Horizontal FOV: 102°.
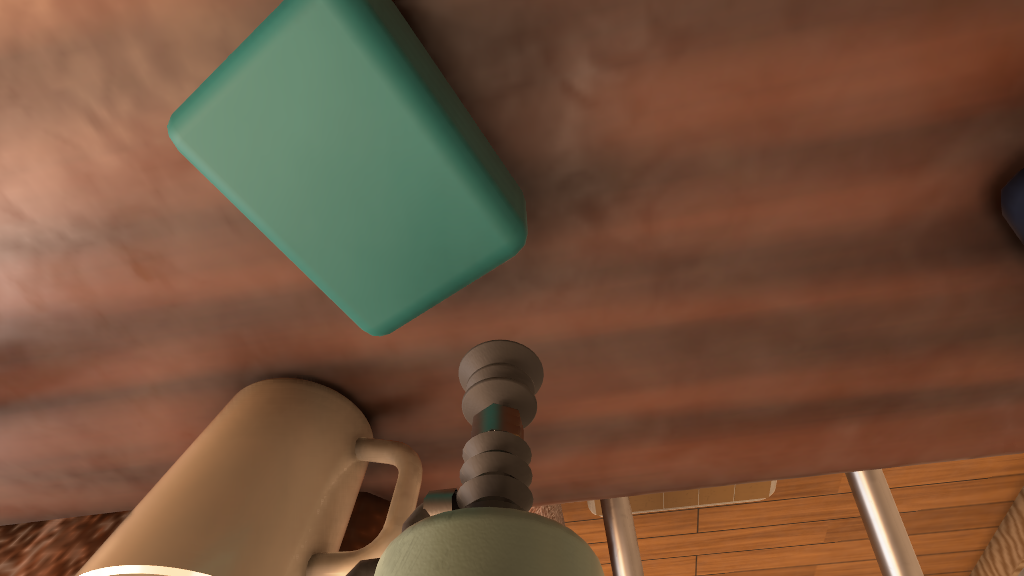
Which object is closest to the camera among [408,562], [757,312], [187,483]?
[408,562]

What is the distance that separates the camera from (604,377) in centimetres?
21.6

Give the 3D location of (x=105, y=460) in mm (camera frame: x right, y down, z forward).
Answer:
(-244, 103, 250)

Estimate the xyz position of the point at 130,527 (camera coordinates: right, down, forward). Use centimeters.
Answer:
(-13.4, 8.4, 14.6)

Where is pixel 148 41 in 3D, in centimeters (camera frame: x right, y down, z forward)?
(-12.7, -8.6, 14.6)

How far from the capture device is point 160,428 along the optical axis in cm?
23.7

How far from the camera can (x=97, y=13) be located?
142 millimetres

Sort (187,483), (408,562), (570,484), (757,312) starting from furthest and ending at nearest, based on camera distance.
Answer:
1. (570,484)
2. (757,312)
3. (187,483)
4. (408,562)

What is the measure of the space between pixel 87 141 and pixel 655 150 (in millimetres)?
221

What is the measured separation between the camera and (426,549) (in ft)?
0.200

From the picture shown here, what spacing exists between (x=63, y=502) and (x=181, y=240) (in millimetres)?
233

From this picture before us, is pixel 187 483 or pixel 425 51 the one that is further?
pixel 187 483

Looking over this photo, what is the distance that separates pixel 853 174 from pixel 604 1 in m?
0.119

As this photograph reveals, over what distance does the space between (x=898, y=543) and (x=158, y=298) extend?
0.975m

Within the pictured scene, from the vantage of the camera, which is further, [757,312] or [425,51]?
[757,312]

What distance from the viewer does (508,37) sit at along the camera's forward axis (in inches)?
5.68

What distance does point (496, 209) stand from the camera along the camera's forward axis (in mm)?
124

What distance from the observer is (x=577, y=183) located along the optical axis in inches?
6.62

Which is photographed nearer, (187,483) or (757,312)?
(187,483)

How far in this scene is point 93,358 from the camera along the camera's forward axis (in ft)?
0.699

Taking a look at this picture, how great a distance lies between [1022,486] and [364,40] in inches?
86.51

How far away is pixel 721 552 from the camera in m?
1.528

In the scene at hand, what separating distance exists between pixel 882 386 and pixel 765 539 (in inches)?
66.32
